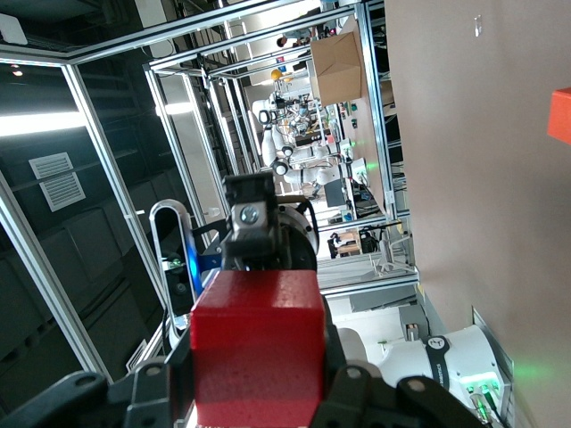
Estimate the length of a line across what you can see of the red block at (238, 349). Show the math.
Physical span ≈ 5.0 cm
Opposite edges: (192, 349), (324, 349)
Span in pixels = 324 - 192 = 132 px
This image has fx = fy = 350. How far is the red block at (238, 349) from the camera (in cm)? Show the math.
Depth = focal length × physical span / span in pixels = 350 × 5.0 / 132 = 13.3 cm
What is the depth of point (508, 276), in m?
0.644
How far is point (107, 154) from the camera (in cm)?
142.8
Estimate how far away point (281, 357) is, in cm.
12.8
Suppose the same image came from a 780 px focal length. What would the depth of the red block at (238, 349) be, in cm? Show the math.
Depth = focal length × physical span / span in pixels = 780 × 5.0 / 132 = 29.5 cm
